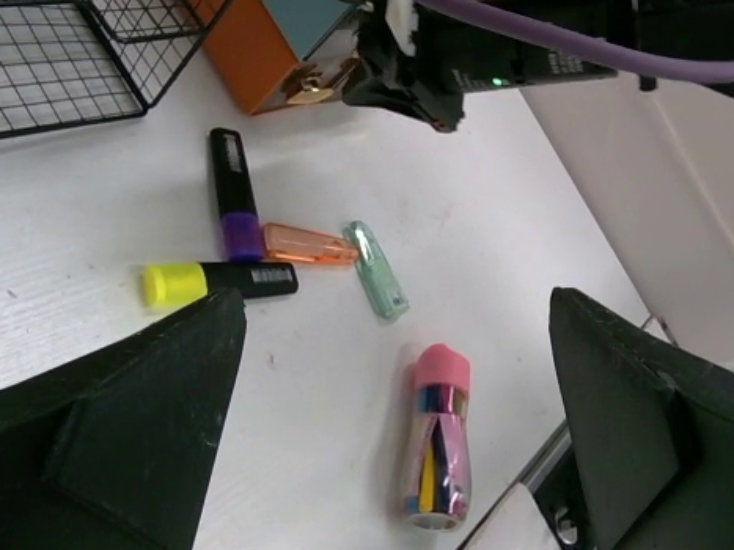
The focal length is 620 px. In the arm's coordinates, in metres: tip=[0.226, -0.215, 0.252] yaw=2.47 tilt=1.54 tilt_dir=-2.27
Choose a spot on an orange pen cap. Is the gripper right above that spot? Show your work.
Orange pen cap: pixel (288, 244)
Spot straight below the gripper: (80, 496)
Gap right in the picture ~ 0.082 m
Gap up in the picture ~ 0.183 m
Picture right, in the arm's axes = (cos(yaw), sin(yaw)) = (cos(2.47), sin(2.47)) = (-0.783, 0.622)
Picture up, in the arm's axes = (-sin(yaw), cos(yaw)) = (-0.622, -0.783)
Move = gap right * picture right + gap up * picture up = 0.082 * (-0.783, 0.622) + 0.183 * (-0.622, -0.783) = (-0.178, -0.092) m
Target = tip + move = (0.226, -0.215) + (-0.178, -0.092) = (0.048, -0.307) m
Length of the move = sqrt((-0.178)**2 + (-0.092)**2) = 0.200 m
Lined up (within 0.02 m)? 0.200 >= 0.02, so no
